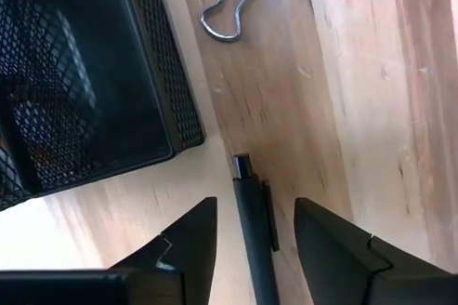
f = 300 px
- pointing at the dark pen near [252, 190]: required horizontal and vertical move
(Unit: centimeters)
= left by 0.3, up by 0.5
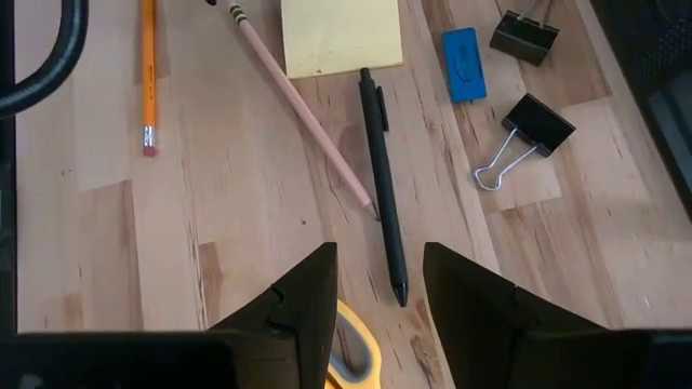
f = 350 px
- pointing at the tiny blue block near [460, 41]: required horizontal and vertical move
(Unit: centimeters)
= right by 5.5, up by 6.9
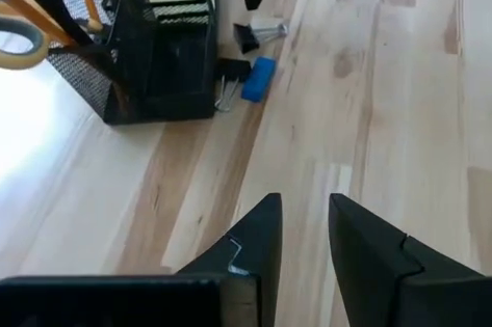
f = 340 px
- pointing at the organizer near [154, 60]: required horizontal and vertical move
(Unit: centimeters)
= left by 13.1, up by 2.8
